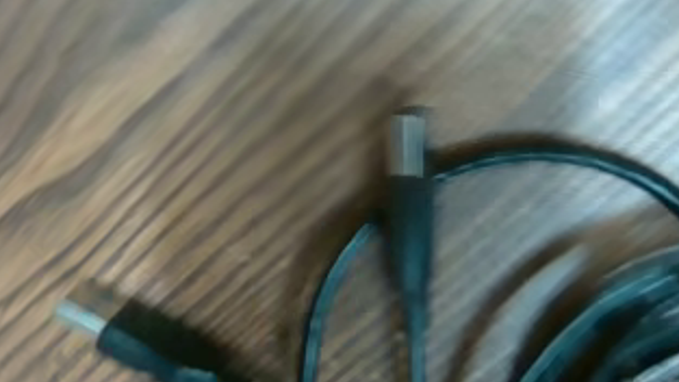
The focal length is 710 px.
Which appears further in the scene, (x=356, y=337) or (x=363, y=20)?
(x=356, y=337)

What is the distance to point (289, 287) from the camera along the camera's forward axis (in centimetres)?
17.3

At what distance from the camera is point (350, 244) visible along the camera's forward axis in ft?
0.539

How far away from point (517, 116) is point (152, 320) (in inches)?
4.02

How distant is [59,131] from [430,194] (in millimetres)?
88

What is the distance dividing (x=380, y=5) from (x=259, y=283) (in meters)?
0.072

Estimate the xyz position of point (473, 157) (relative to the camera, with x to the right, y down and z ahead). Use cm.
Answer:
(3.0, -0.8, 15.7)

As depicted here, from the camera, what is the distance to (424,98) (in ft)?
0.513

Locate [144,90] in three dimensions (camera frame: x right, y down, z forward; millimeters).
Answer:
(-44, -23, 165)

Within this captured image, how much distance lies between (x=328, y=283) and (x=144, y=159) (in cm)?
5.2

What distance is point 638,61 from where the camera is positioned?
148 millimetres

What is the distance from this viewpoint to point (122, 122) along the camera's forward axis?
6.60 inches

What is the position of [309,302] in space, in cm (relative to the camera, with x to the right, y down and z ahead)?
(-0.7, 2.7, 17.3)

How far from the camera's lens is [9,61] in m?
0.168

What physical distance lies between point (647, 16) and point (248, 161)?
3.70 inches

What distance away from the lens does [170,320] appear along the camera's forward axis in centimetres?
18.0

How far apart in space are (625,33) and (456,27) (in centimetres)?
3.6

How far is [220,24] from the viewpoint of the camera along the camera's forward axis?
0.158m

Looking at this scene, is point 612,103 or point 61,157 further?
point 61,157

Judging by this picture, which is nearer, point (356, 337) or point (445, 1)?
point (445, 1)

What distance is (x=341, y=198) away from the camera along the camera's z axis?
0.541ft
